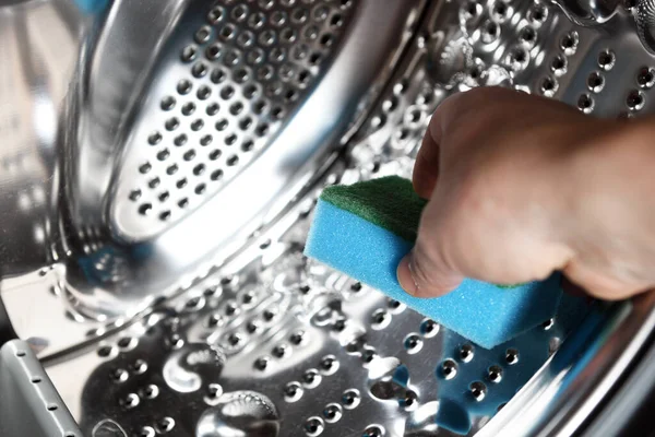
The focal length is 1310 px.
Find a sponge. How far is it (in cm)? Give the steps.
Position in the image: (390, 235)
Edge pixels: (318, 204), (532, 327)
Size in pixels = √((532 - 318)² + (327 - 204)²) = 247 px
Actual size ≈ 9.3 cm
Distance = focal length × actual size / size in pixels = 1310 × 9.3 / 247 = 49.3 cm
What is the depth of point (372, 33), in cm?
61.3
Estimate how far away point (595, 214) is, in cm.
39.7
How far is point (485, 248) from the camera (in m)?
0.416
